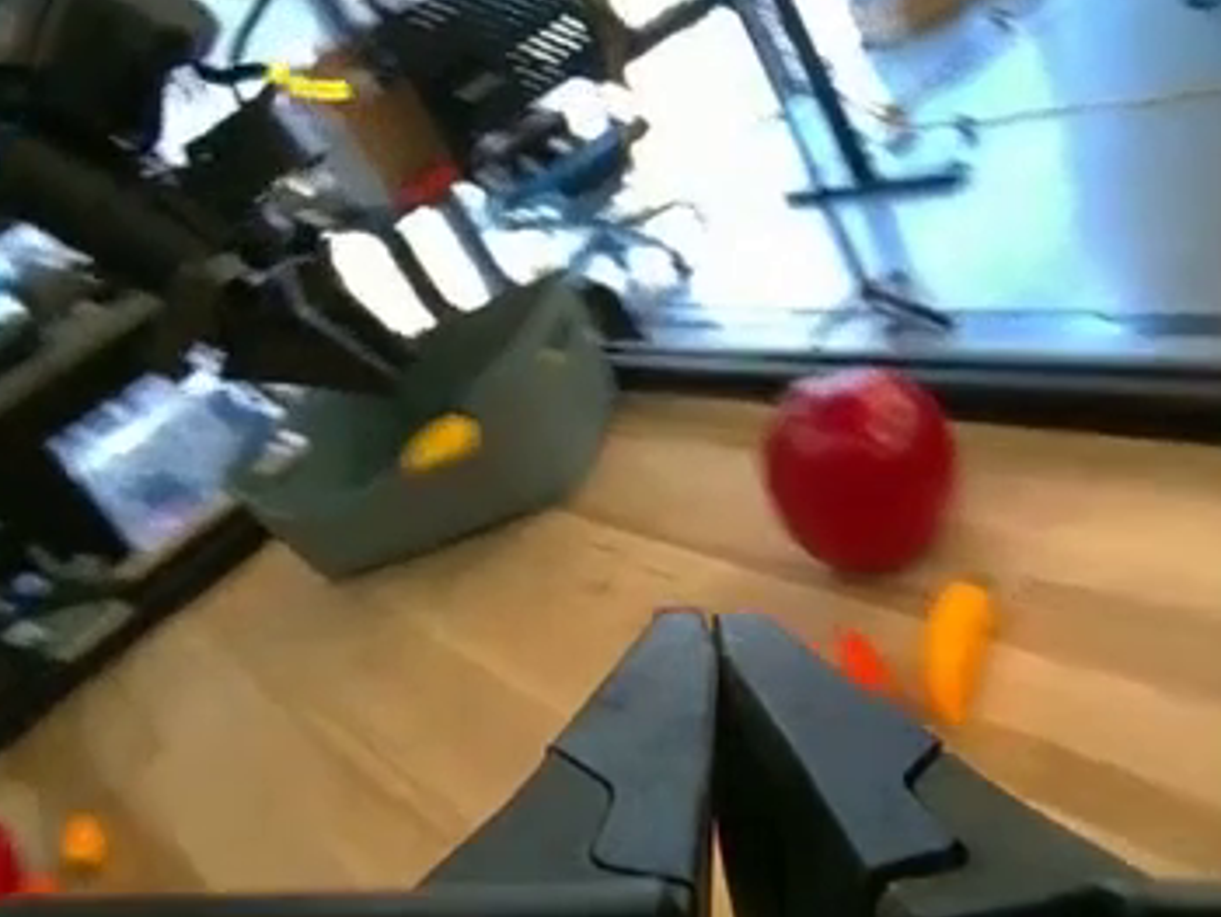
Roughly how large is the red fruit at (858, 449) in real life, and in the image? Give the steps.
Physical size ~ 6.6 cm
Edges: (858, 371), (858, 570)
Size in the image = 570 - 371 = 199 px
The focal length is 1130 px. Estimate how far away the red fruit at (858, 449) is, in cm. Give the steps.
Depth = focal length * physical size / size in the image = 1130 * 6.6 / 199 = 37.5 cm
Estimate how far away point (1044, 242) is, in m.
2.659
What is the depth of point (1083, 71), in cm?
343.0
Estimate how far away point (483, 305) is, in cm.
65.4
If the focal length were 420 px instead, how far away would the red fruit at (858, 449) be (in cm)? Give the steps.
Depth = focal length * physical size / size in the image = 420 * 6.6 / 199 = 13.9 cm
